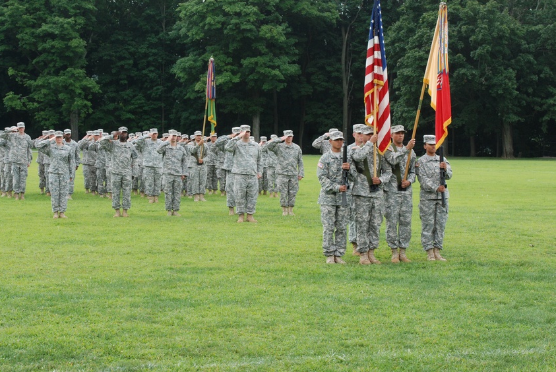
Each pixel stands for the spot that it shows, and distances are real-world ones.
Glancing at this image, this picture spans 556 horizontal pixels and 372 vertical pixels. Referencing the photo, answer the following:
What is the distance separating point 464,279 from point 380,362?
404 centimetres

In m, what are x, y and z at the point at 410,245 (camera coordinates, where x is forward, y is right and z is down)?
(13.48, 2.43, 1.08)

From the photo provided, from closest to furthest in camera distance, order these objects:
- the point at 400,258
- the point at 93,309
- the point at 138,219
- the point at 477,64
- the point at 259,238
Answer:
the point at 93,309 < the point at 400,258 < the point at 259,238 < the point at 138,219 < the point at 477,64

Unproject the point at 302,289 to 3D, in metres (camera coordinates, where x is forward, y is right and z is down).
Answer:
(9.49, 0.31, 1.34)

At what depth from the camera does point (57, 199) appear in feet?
56.5

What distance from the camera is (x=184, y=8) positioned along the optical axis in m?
57.3

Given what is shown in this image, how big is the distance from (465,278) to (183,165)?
31.4 feet

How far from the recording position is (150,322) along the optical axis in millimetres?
7860

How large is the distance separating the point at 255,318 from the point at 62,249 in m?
5.73

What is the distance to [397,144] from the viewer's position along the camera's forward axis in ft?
38.4

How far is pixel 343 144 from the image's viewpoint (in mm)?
10810

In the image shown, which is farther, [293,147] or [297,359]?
[293,147]

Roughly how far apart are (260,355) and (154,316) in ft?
5.82

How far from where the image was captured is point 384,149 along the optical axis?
36.2 feet

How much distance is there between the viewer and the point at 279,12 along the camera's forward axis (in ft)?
195

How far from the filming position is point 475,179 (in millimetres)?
31157

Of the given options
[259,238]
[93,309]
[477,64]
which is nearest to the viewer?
[93,309]

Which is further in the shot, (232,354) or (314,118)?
(314,118)

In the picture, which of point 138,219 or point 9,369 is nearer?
point 9,369

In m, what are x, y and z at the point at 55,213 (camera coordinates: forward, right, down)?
(17.37, -5.25, 0.65)

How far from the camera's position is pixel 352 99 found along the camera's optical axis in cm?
6432

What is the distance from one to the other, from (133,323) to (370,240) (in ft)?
15.6

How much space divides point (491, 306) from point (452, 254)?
390cm
